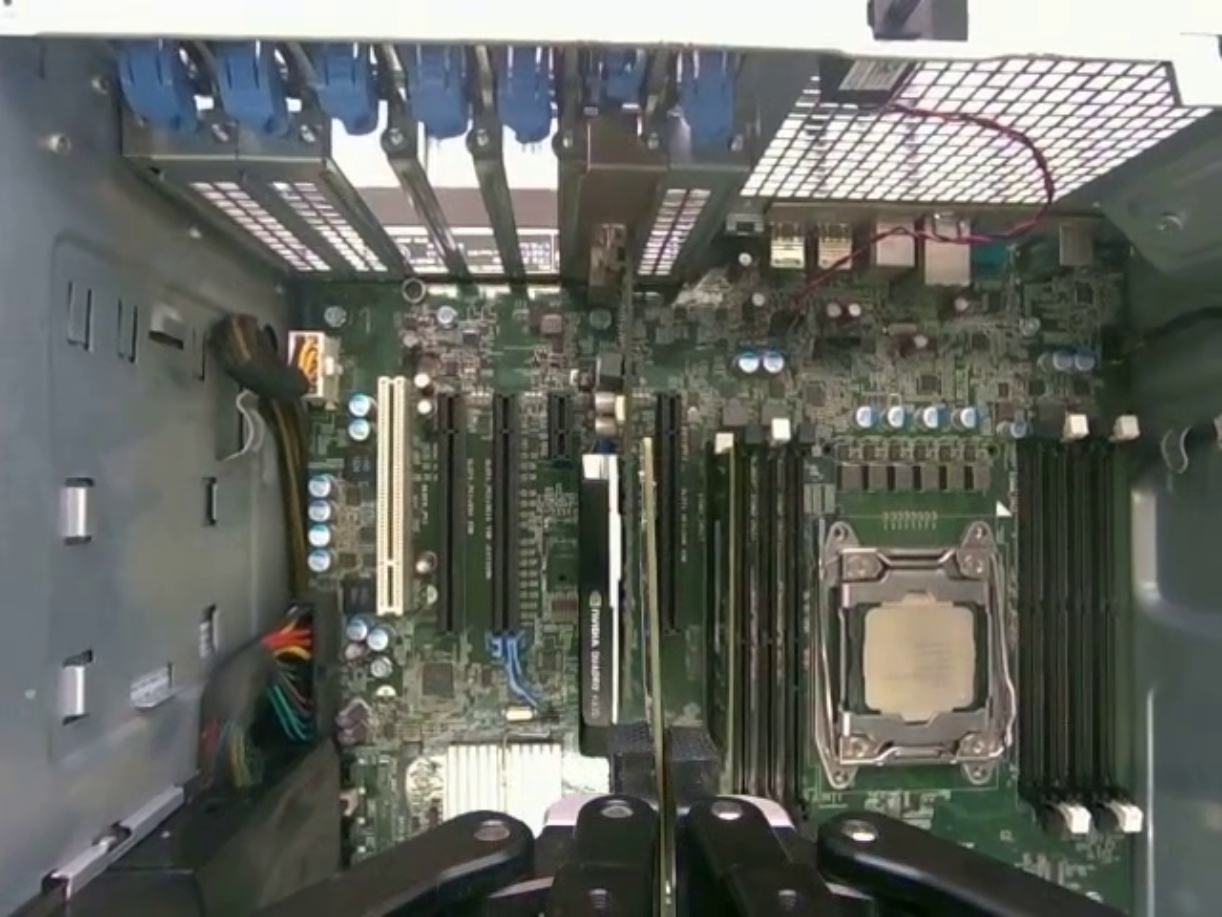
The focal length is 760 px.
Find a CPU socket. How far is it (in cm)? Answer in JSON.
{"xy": [909, 635], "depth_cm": 28.7}
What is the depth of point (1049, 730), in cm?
29.4
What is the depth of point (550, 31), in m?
0.138
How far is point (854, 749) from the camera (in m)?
0.289
